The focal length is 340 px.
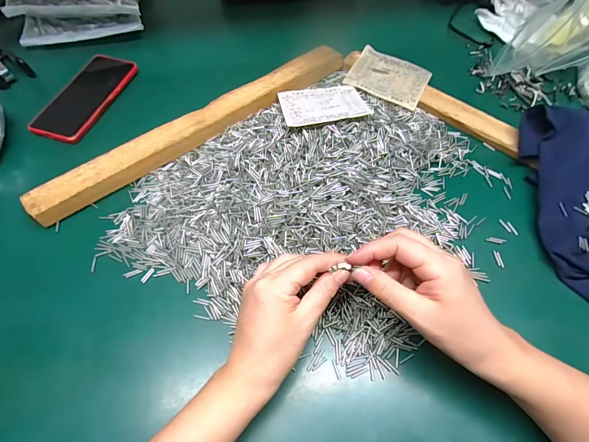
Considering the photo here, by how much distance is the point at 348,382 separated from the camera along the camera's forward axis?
1.001 ft

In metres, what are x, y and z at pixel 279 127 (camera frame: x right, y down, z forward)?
(-0.020, -0.121, 0.436)

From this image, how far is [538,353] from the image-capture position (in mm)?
248

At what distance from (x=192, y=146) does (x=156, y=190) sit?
74 mm

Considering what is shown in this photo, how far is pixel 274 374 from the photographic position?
0.249 metres

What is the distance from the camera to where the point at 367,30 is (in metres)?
0.635

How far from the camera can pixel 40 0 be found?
49.8cm

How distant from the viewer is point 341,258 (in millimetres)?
275

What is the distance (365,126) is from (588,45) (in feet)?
1.110

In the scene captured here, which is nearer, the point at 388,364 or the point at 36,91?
the point at 388,364

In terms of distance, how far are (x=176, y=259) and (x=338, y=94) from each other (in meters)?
0.305

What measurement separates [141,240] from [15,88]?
362 mm

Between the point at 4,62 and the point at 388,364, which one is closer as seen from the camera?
the point at 388,364

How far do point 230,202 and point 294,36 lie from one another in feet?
1.364

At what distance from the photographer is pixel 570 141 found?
0.384m

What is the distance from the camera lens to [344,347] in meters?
0.319

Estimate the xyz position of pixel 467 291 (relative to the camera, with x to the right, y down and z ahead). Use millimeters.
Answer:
(126, 52, 246)

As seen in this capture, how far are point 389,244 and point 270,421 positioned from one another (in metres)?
0.188

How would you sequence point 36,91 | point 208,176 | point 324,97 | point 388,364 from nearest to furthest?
point 388,364
point 208,176
point 324,97
point 36,91

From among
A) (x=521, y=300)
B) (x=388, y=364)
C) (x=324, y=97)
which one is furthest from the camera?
(x=324, y=97)

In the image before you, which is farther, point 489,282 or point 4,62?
point 4,62

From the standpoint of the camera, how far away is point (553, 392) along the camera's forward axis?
23.8 cm

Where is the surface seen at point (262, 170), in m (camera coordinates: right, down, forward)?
(-0.038, -0.061, 0.407)
